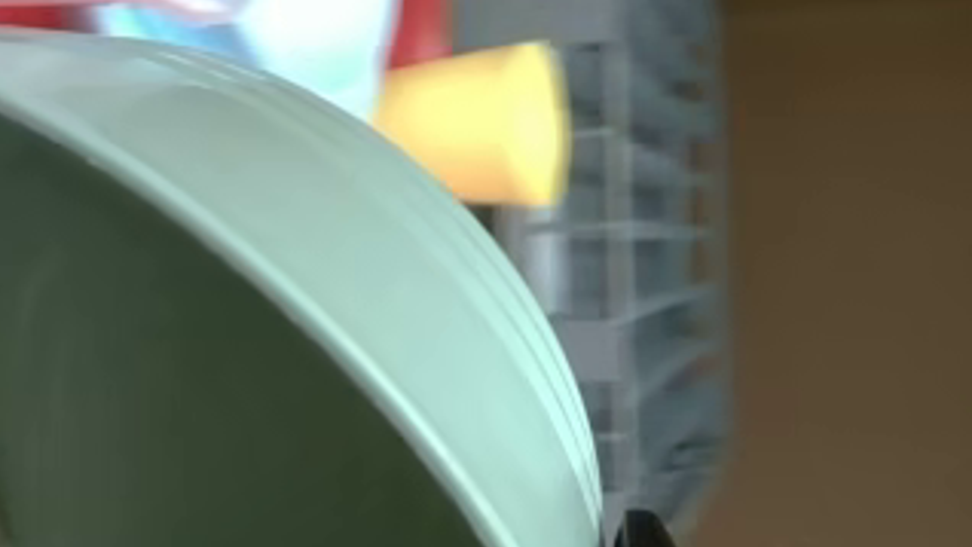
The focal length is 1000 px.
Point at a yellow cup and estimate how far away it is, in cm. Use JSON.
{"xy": [472, 108], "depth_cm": 42.0}
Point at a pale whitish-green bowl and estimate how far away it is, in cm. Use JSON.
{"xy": [236, 328], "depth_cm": 10.7}
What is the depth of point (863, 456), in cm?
108.9
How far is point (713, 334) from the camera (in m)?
1.06
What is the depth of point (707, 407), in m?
1.00
